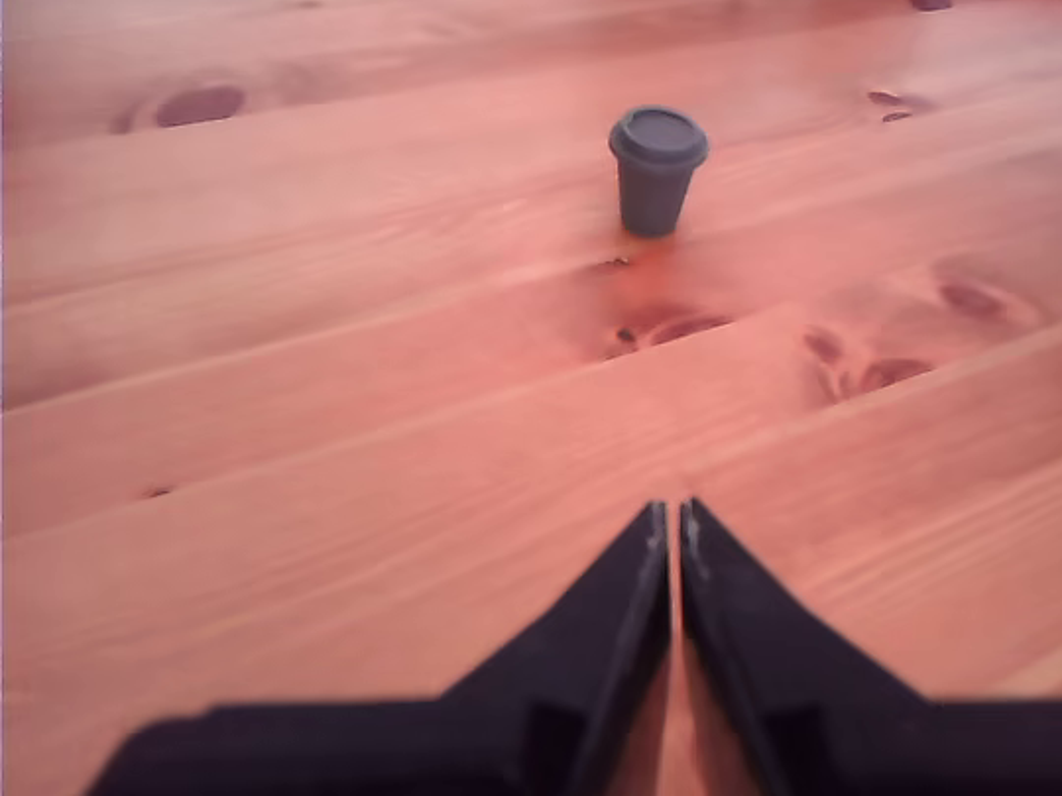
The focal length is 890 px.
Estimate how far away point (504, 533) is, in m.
0.242
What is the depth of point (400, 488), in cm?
24.9
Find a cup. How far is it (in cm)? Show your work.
Position in the image: (657, 146)
Edges: (623, 225), (673, 111)
Apparent span = sqrt((673 - 623)^2 + (225 - 111)^2) = 124 px
Real span ≈ 4.6 cm
Depth = focal length * real span / apparent span = 890 * 4.6 / 124 = 33.0 cm
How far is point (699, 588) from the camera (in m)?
0.099
